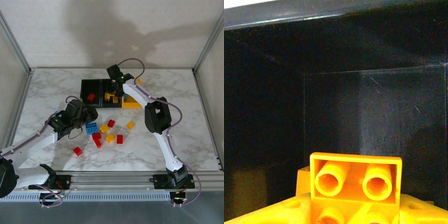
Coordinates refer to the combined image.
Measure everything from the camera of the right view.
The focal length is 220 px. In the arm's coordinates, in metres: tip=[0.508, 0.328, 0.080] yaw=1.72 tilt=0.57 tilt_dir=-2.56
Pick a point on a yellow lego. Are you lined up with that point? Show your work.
Yellow lego: pixel (356, 192)
Spot straight below the gripper: (354, 206)
Offset right in the picture ≈ 0.003 m
Offset up in the picture ≈ 0.009 m
Picture right, in the arm's axes = (cos(yaw), sin(yaw)) = (cos(1.72), sin(1.72)) = (-0.149, 0.989)
Picture up, in the arm's axes = (-sin(yaw), cos(yaw)) = (-0.989, -0.149)
Move = offset right × picture right + offset up × picture up = 0.003 × (-0.149, 0.989) + 0.009 × (-0.989, -0.149) = (-0.009, 0.002) m
Goal = tip + move = (0.508, 0.328) + (-0.009, 0.002) = (0.499, 0.330) m
Distance to move = √((-0.009)² + 0.002²) = 0.009 m
Lined up (within 0.02 m)? 0.009 < 0.02, so yes
